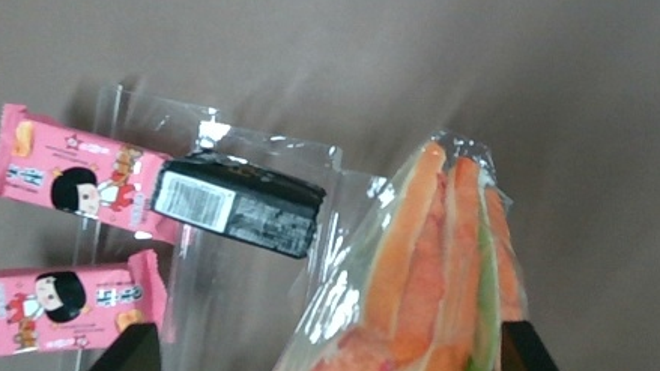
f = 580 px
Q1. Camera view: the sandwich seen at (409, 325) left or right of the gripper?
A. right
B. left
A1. A.

